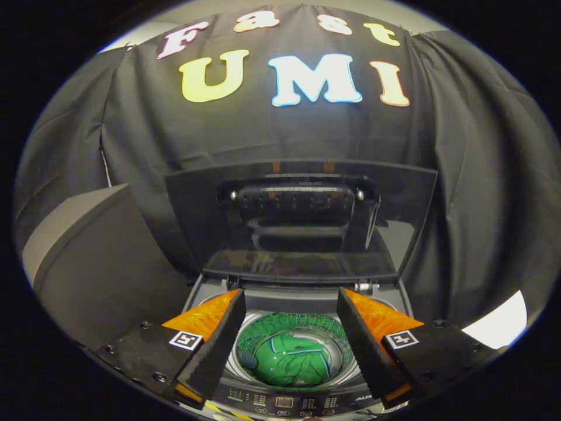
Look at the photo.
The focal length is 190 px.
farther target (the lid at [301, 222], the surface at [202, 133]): the surface at [202, 133]
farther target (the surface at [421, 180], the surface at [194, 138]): the surface at [194, 138]
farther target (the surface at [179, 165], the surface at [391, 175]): the surface at [179, 165]
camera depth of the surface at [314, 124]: 26.9 inches
